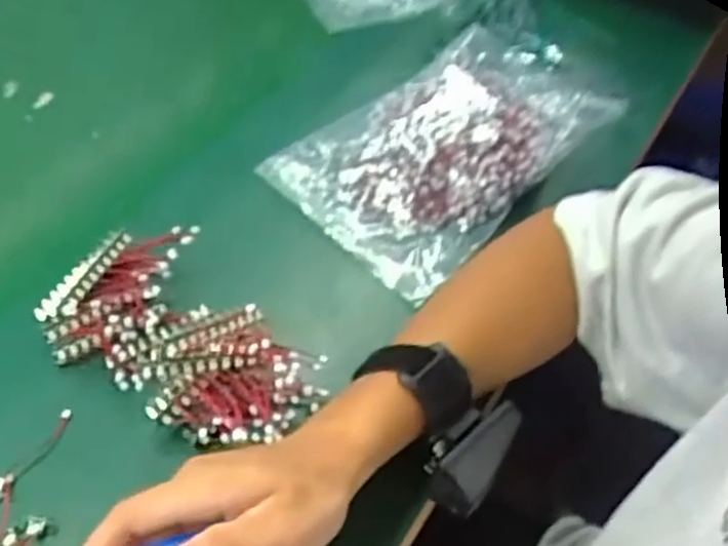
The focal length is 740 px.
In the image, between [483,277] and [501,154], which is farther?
[501,154]

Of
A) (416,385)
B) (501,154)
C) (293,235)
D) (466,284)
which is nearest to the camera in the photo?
(416,385)

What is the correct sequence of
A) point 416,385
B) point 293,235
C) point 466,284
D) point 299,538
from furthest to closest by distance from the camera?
point 293,235, point 466,284, point 416,385, point 299,538

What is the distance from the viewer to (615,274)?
1.365 feet

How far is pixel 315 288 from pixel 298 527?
1.345 feet

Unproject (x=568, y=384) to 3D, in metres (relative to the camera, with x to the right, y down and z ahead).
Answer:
(0.162, 0.088, 0.586)

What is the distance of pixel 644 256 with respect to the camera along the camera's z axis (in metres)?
0.40

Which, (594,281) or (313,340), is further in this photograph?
(313,340)

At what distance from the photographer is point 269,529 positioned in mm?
333

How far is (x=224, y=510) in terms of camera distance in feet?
1.11

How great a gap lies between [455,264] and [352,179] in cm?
10.8

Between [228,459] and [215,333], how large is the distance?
0.10 m

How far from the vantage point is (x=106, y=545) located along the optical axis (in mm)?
329

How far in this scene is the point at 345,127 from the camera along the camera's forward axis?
0.60 meters

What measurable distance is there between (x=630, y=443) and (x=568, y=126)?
25.9 centimetres

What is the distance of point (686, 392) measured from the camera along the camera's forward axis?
1.377ft

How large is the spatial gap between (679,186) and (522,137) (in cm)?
15.9

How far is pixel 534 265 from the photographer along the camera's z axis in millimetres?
472

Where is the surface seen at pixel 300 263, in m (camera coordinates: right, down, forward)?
(-0.061, -0.009, 0.721)

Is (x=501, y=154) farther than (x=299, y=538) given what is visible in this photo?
Yes

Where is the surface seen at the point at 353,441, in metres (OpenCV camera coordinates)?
(-0.006, 0.087, 0.382)

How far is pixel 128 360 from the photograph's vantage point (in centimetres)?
46.0

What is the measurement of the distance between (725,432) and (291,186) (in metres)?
0.35
